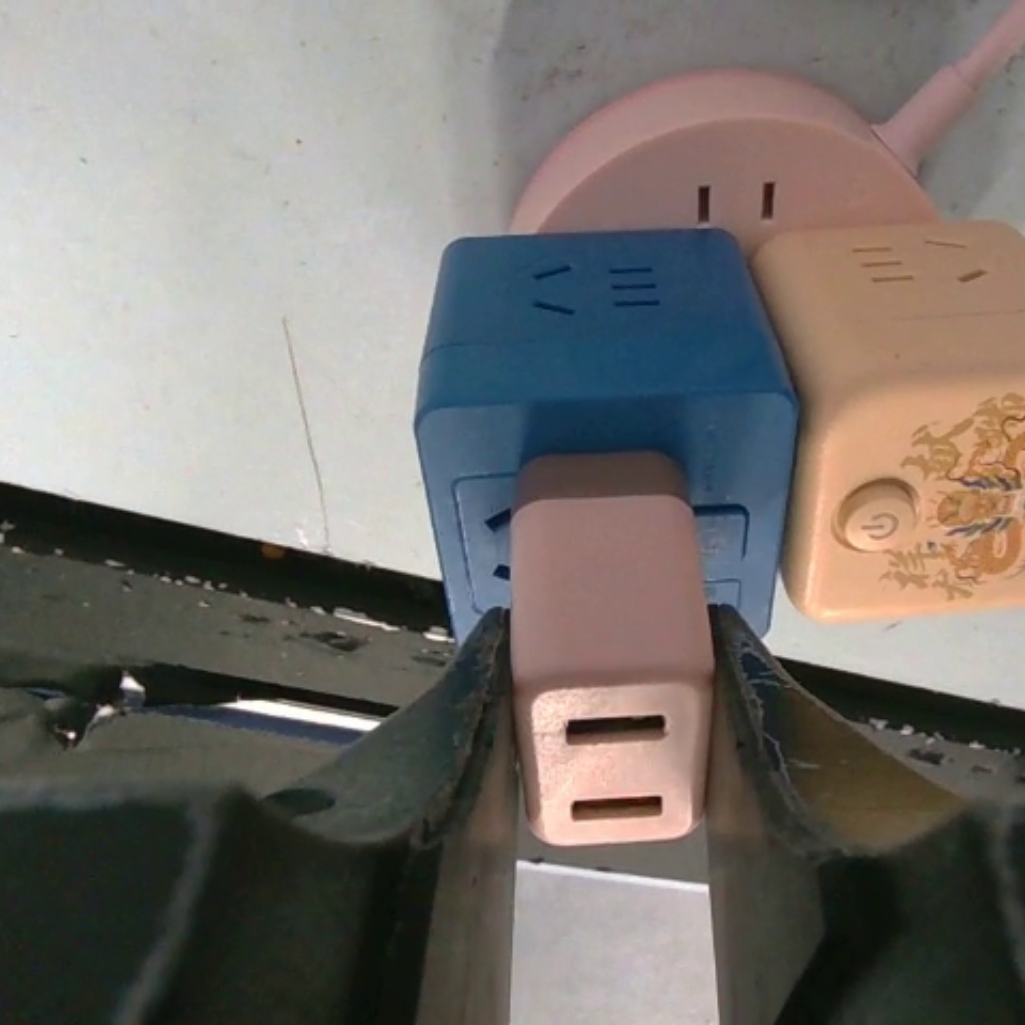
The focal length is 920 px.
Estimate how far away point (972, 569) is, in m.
0.157
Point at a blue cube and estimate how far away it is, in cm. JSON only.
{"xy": [601, 353], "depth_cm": 13.9}
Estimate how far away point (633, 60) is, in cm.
18.2
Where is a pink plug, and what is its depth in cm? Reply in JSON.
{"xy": [605, 545], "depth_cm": 12.3}
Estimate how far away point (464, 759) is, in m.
0.085
